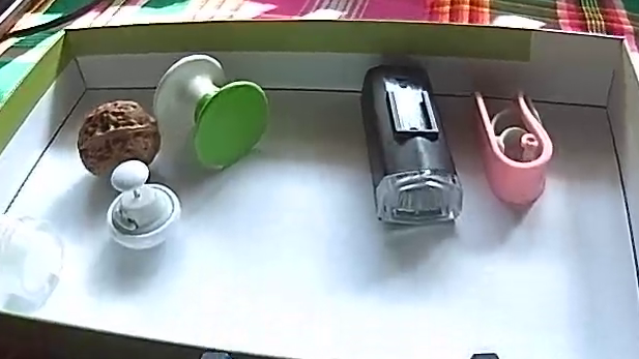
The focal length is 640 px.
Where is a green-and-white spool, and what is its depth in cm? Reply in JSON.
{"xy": [214, 114], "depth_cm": 22.2}
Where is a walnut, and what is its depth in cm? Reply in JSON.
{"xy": [118, 135], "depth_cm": 22.2}
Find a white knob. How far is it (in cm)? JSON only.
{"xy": [142, 212], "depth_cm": 20.3}
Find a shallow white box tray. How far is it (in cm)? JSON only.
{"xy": [401, 295], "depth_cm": 19.4}
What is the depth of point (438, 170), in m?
0.201
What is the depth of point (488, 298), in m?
0.191
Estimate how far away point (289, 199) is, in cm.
22.5
